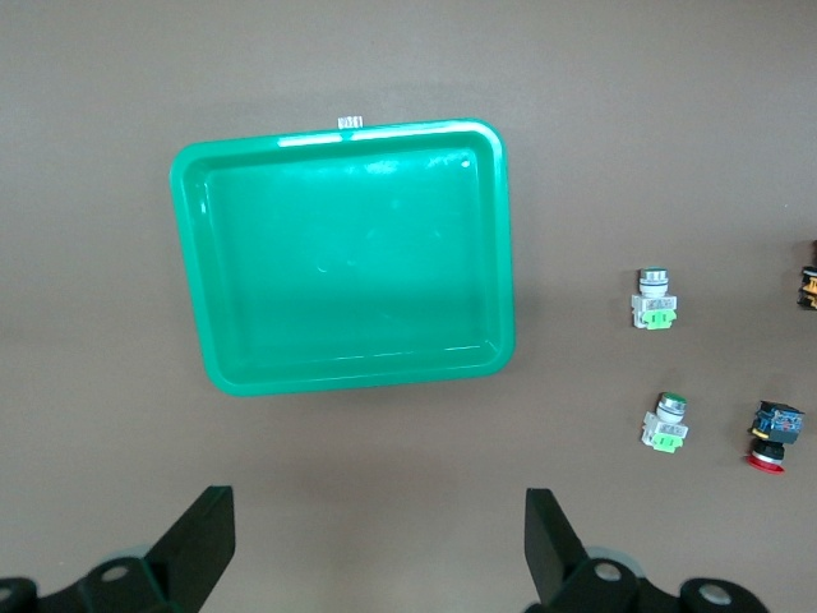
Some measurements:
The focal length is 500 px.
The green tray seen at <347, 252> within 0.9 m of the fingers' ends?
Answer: yes
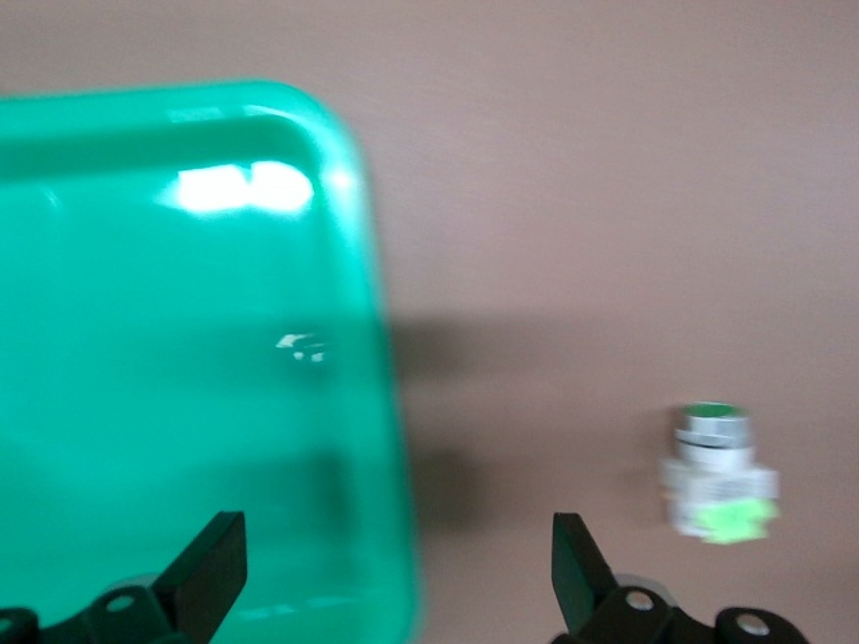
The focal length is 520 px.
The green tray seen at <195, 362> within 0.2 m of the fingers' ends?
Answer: yes
